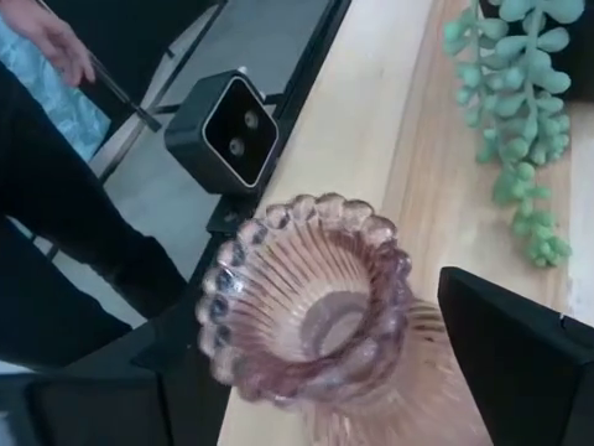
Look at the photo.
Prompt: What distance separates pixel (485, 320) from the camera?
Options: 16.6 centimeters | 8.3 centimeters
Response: 8.3 centimeters

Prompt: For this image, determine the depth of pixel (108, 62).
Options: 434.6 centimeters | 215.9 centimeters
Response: 215.9 centimeters

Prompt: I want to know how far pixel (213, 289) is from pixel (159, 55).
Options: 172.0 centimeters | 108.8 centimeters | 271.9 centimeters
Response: 271.9 centimeters

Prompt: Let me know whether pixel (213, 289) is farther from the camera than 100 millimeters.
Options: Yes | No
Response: No

